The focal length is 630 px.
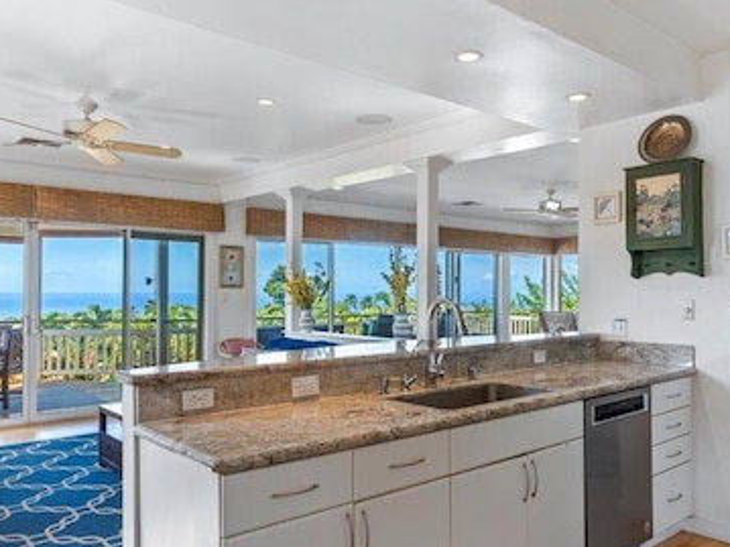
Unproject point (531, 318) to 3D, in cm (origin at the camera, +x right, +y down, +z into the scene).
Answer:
(311, 83, 1146)

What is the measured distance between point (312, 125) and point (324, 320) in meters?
4.24

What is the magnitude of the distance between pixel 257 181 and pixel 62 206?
6.36 ft

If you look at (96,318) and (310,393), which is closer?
(310,393)

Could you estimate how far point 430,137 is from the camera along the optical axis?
4983 mm

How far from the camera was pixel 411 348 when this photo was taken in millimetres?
2984

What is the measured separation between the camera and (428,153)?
4.99 meters

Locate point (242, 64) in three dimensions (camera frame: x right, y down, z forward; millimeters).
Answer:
(-689, -1206, 3748)

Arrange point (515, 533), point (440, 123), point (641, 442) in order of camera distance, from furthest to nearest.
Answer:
point (440, 123)
point (641, 442)
point (515, 533)

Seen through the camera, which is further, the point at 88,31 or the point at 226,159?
the point at 226,159

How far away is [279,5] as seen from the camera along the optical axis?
2.28 m

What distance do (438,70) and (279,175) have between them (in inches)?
158

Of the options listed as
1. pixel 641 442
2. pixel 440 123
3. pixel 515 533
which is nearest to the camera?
pixel 515 533

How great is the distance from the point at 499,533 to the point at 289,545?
0.90 m

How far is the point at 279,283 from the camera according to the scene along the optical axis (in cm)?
862

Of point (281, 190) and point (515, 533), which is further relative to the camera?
point (281, 190)

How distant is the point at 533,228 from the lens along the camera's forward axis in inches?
445

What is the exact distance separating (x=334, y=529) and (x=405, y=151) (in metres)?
3.82

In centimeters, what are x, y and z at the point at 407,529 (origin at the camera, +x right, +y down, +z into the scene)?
(14, 82, 199)

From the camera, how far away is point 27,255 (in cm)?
670

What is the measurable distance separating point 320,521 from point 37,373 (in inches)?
229

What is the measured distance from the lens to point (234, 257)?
308 inches

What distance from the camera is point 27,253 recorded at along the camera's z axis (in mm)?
6700
